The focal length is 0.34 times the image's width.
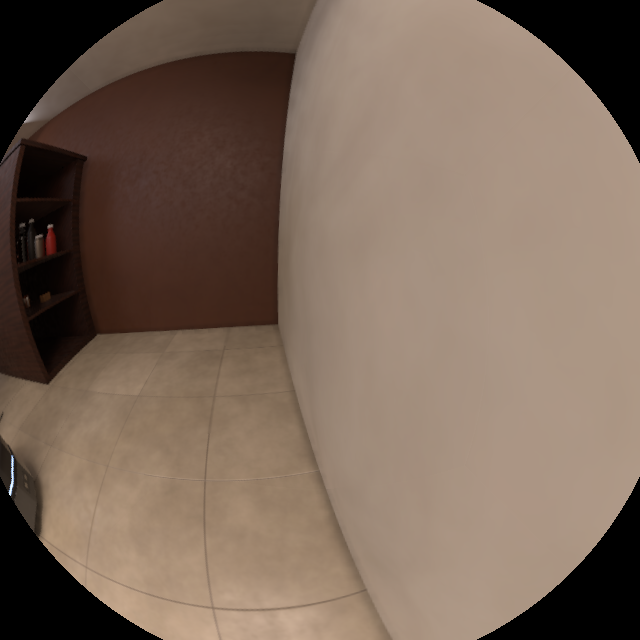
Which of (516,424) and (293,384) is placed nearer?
(516,424)

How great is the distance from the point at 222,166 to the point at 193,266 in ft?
2.49

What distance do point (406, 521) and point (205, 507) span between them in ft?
2.03

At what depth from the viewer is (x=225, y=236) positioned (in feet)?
4.40

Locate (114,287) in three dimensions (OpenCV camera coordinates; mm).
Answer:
(-1686, -267, 1174)

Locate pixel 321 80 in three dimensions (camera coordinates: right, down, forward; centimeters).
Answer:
(0.4, -70.5, 34.6)

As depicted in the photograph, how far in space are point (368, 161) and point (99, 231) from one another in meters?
2.04

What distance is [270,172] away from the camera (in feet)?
4.08

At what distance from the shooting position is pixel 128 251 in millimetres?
1126

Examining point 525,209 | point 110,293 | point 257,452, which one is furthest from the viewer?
point 110,293

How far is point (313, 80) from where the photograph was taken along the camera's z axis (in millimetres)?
415

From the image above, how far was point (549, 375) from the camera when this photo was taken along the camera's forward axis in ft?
0.21

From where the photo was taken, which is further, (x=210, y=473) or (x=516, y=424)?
(x=210, y=473)

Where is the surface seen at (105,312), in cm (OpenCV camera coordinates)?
(-187.2, -6.5, 120.5)

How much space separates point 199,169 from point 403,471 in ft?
5.88

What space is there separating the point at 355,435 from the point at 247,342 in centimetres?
122.2

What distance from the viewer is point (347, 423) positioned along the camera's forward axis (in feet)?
1.19

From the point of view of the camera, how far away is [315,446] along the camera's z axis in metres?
0.65

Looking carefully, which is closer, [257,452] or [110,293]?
[257,452]

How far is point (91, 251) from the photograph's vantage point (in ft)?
3.22

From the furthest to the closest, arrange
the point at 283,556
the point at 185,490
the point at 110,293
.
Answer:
the point at 110,293 > the point at 185,490 > the point at 283,556

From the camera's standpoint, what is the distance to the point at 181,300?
1413 mm

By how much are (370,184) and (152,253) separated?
1666mm
